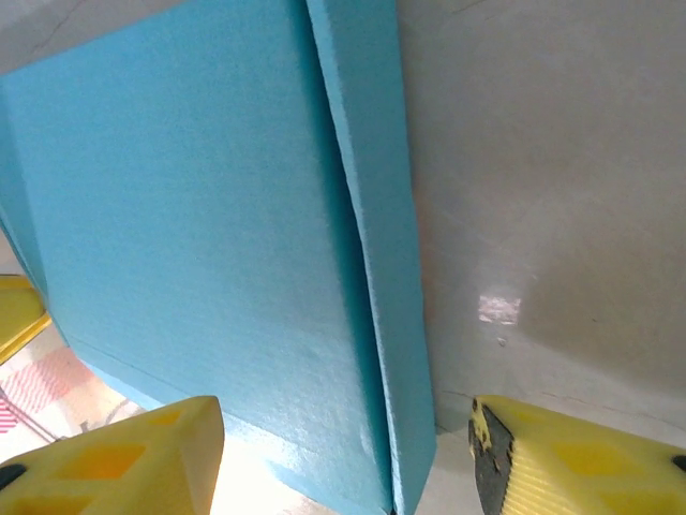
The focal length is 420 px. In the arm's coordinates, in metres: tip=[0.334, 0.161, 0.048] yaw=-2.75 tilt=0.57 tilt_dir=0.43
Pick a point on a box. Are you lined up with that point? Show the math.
Box: at (193, 215)
Going straight down, the gripper lands at: (387, 363)
Gap right in the image ~ -0.065 m
Gap up in the image ~ 0.029 m
Image right, in the arm's axes = (cos(yaw), sin(yaw)) = (cos(-2.75), sin(-2.75)) = (-0.924, -0.382)
Image up, in the arm's axes = (-sin(yaw), cos(yaw)) = (0.382, -0.924)
Move = gap right * image right + gap up * image up = -0.065 * (-0.924, -0.382) + 0.029 * (0.382, -0.924) = (0.071, -0.002) m
Goal = tip + move = (0.334, 0.161) + (0.071, -0.002) = (0.405, 0.159) m
Distance to move = sqrt(0.071**2 + (-0.002)**2) = 0.071 m
Lined up (within 0.02 m)? 0.071 >= 0.02, so no
